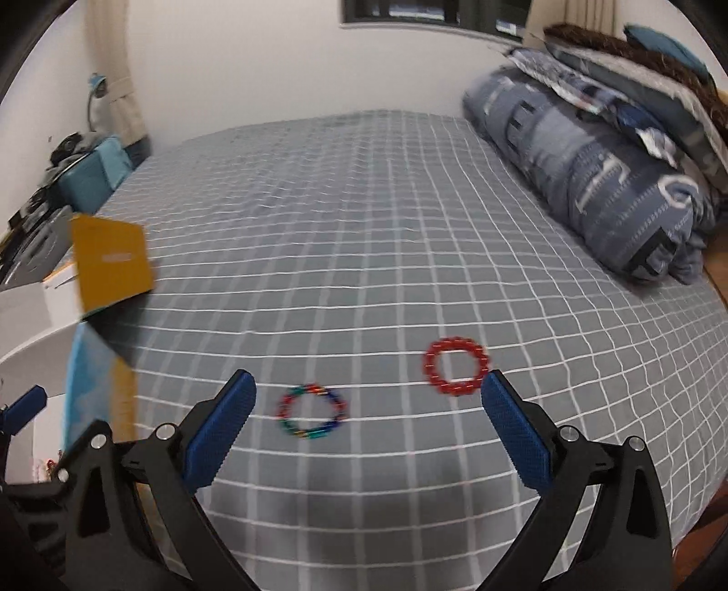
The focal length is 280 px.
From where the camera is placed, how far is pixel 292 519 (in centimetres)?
17.9

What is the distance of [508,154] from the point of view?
0.671 m

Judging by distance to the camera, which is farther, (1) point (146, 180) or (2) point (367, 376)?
(1) point (146, 180)

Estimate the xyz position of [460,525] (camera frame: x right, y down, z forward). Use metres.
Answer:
(0.077, 0.202, 0.173)

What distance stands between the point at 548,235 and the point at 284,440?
0.565 meters

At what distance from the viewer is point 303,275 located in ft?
1.310

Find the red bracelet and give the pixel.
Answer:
[456, 367]

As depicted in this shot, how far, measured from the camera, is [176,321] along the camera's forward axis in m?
0.332

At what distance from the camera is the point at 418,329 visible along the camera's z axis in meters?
0.324

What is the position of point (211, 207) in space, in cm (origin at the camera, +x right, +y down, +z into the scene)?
(-39.0, -21.3, 57.6)

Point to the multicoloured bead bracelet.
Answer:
[313,413]

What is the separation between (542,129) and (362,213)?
472mm

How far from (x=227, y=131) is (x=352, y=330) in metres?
1.049

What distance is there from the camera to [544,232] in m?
0.482

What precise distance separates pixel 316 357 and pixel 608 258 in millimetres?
528

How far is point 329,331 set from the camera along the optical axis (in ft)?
1.067

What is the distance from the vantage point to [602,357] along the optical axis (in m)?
0.263

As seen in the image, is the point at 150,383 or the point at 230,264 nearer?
the point at 150,383

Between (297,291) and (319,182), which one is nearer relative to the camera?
(297,291)
